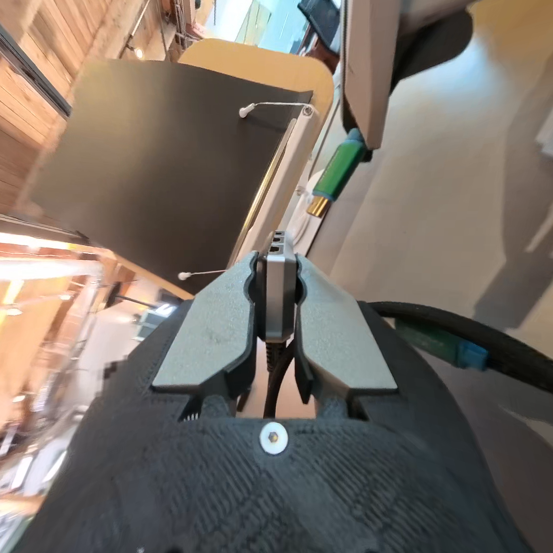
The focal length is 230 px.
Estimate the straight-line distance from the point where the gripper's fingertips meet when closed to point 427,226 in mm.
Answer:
109

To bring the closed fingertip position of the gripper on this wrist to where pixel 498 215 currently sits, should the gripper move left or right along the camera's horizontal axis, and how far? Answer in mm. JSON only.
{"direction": "right", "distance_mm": 118}

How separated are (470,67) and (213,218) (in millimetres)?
279

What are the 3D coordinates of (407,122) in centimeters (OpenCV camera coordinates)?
(13.4, -15.7, 23.7)

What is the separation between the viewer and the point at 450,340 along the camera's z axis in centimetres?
10.1

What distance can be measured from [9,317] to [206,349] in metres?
5.881

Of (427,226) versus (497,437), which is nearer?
(497,437)

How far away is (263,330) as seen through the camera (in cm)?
10.3

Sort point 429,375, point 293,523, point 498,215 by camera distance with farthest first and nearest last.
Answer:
point 498,215 > point 429,375 > point 293,523

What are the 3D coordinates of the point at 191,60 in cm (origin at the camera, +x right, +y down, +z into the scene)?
(-11.9, -30.4, 32.7)

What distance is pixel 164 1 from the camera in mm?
4290

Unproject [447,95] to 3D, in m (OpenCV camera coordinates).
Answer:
(0.145, -0.154, 0.198)

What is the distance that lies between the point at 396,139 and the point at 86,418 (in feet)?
1.018

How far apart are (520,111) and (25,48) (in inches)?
171.57

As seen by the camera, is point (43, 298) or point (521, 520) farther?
point (43, 298)

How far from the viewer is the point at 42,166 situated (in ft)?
10.361

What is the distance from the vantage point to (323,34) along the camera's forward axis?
2.036 metres

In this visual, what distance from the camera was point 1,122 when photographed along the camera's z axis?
8.376 feet

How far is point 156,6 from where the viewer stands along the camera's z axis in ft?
13.884

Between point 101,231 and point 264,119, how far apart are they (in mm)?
291

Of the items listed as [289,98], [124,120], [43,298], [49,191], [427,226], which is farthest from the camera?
[43,298]

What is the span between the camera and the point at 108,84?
38.7 cm

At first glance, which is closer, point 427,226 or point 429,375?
point 429,375

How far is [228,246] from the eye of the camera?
295 mm

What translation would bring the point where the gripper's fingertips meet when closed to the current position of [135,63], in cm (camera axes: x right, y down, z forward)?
(-22.2, -32.1, 21.4)

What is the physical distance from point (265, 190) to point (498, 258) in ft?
0.753

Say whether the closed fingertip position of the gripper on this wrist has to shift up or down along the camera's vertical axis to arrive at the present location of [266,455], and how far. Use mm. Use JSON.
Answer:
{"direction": "down", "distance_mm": 51}
